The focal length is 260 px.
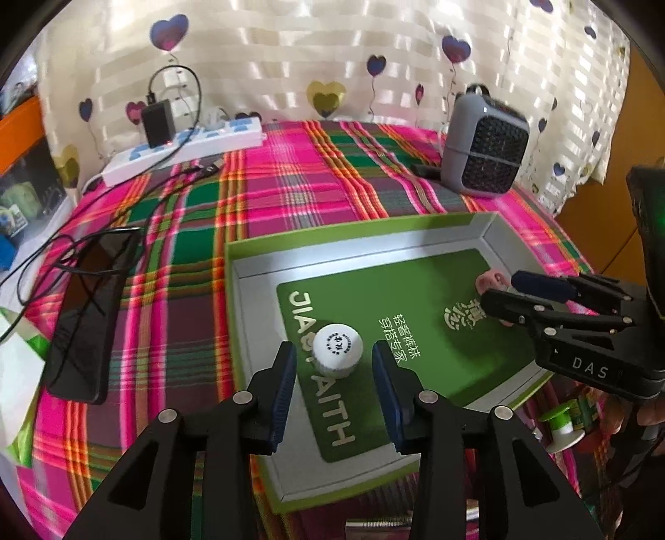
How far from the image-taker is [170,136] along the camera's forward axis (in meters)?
0.26

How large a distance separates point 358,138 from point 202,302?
1.099 feet

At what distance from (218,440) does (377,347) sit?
76 millimetres

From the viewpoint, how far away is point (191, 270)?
0.17m

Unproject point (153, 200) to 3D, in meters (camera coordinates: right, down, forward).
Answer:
(-0.198, -0.091, 0.224)

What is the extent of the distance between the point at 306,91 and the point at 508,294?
0.42m

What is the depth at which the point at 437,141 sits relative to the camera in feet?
1.34

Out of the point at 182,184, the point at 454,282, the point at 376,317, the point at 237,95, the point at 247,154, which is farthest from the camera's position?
the point at 237,95

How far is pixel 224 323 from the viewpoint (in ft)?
0.50

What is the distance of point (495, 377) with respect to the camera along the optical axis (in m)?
0.14

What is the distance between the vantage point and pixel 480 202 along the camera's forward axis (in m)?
0.27

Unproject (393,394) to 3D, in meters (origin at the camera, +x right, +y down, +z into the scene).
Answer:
(0.021, 0.039, 0.081)

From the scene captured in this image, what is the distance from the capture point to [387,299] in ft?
0.57

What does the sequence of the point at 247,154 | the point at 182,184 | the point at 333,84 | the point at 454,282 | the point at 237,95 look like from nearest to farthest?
the point at 454,282 → the point at 182,184 → the point at 247,154 → the point at 237,95 → the point at 333,84

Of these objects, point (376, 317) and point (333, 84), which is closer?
point (376, 317)

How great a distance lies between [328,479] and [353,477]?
1.3cm

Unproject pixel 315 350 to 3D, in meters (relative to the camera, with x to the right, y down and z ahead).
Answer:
(-0.008, 0.035, 0.129)

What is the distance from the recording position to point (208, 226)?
202 mm

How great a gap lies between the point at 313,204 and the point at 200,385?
0.18m

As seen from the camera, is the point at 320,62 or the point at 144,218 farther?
the point at 320,62

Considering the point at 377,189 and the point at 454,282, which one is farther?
the point at 377,189

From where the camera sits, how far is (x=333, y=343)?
13.0 centimetres

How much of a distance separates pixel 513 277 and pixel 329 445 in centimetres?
18.5
